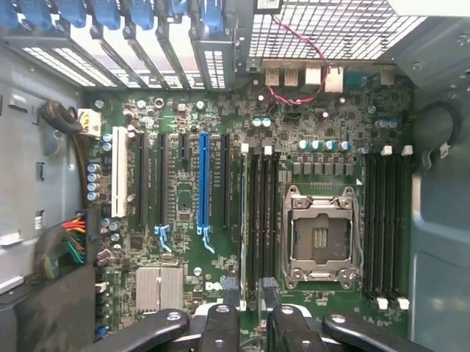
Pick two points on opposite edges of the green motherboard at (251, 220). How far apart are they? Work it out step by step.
Physical span ≈ 25.3 cm
Edge pixels: (250, 84), (253, 333)
Span in the image = √((253 − 250)² + (333 − 84)²) = 249 px
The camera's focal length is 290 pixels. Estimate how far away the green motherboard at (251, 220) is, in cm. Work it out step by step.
Depth = focal length × physical span / span in the image = 290 × 25.3 / 249 = 29.5 cm
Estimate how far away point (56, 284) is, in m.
0.21
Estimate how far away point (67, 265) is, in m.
0.26
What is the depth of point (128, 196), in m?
0.29
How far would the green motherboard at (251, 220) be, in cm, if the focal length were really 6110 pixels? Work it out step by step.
Depth = focal length × physical span / span in the image = 6110 × 25.3 / 249 = 620.8 cm
